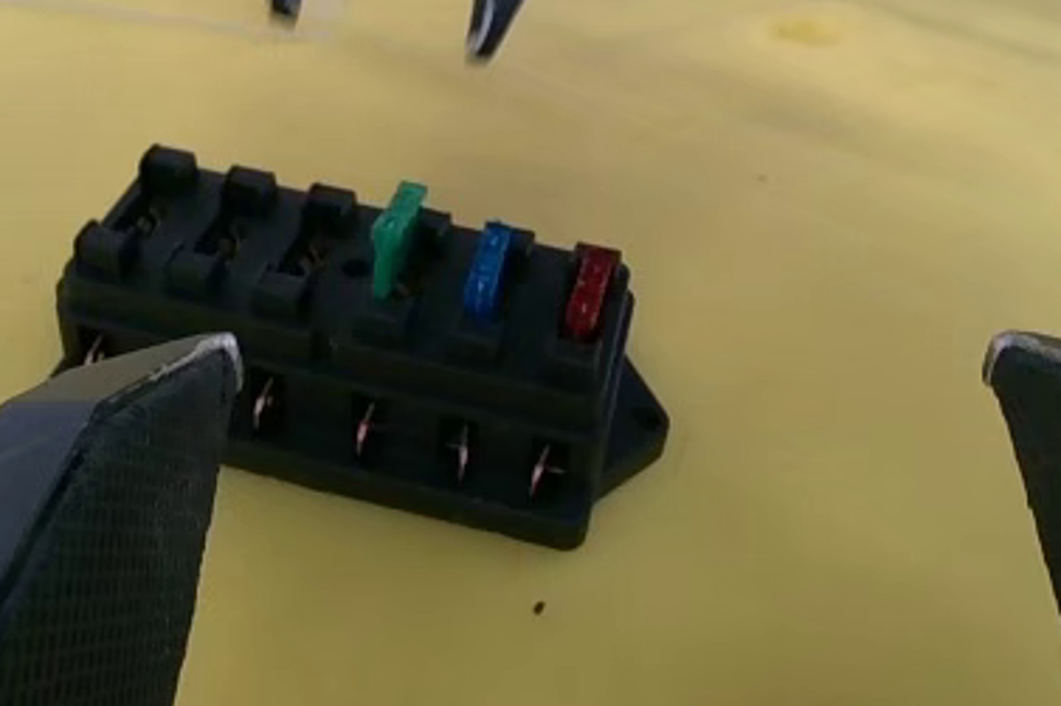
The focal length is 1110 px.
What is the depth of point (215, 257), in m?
0.179
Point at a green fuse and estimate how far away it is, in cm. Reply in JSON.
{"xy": [392, 229], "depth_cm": 17.9}
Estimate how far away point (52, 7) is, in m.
0.293
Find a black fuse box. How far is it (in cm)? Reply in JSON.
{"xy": [457, 383], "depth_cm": 17.3}
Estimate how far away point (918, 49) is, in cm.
33.3
